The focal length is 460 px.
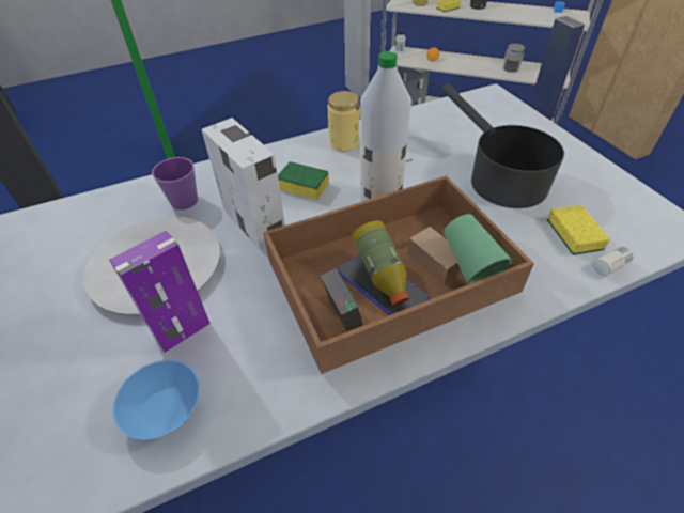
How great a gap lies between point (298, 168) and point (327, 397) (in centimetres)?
52.2

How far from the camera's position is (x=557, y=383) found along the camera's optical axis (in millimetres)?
1404

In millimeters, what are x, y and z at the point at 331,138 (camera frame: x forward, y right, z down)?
(1089, -24, -280)

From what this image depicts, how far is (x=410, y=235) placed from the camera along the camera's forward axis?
0.899m

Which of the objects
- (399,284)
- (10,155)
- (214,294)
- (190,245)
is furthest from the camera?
(10,155)

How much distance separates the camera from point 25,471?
61.3cm

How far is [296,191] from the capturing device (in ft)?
3.246

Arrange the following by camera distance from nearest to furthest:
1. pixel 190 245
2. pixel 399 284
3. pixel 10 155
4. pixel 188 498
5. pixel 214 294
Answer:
1. pixel 399 284
2. pixel 214 294
3. pixel 190 245
4. pixel 188 498
5. pixel 10 155

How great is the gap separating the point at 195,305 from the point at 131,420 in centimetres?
18.3

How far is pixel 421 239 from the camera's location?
830 mm

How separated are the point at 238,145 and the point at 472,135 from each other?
62.4cm

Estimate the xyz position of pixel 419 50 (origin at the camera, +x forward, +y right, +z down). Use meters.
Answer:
(2.423, 0.409, -1.086)

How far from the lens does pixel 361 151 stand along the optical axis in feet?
2.833

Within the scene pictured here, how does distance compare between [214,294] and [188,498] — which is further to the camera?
[188,498]

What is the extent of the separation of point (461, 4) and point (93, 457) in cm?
230.1

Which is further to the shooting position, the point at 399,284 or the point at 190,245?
the point at 190,245

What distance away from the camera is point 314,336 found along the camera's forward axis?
0.661 metres

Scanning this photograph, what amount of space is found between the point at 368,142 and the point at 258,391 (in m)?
0.466

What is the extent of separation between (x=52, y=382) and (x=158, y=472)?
0.788 ft

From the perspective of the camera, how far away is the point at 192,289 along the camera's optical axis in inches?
27.43

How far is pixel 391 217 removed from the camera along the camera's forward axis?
36.08 inches

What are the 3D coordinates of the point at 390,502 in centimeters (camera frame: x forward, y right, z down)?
(118.7, 12.6, 63.7)
